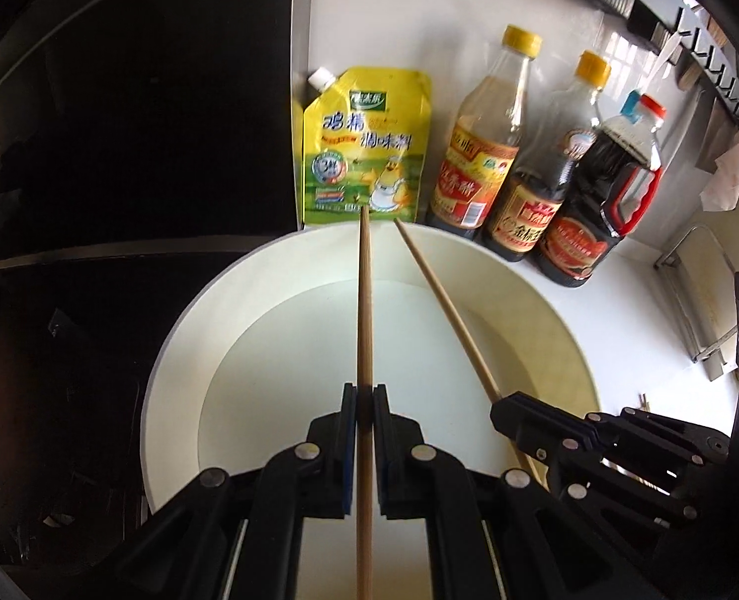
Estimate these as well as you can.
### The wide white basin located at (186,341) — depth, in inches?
6.4

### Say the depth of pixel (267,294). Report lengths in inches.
8.7

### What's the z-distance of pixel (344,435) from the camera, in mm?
84

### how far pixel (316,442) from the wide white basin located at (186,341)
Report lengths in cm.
12.7

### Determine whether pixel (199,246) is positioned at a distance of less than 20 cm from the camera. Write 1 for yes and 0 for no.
0

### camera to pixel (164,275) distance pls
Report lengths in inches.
10.6

